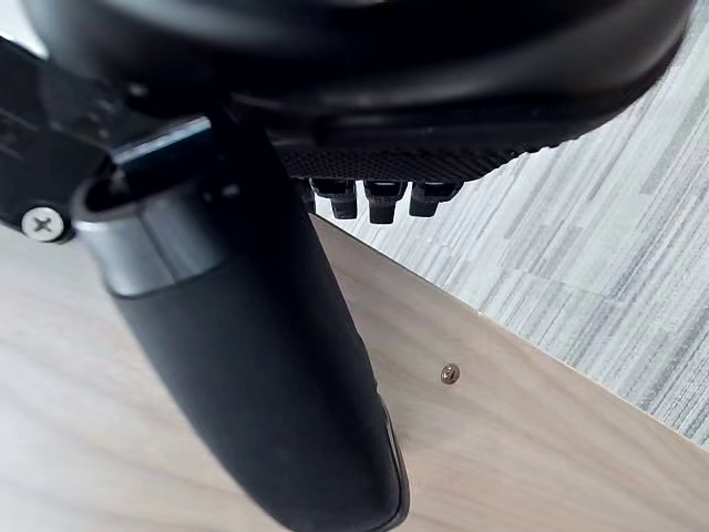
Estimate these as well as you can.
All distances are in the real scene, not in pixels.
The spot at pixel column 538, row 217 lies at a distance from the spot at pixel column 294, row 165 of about 111.2 centimeters.
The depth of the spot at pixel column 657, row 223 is 72.8 centimeters.
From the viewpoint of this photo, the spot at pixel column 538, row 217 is 102.2 centimeters away.
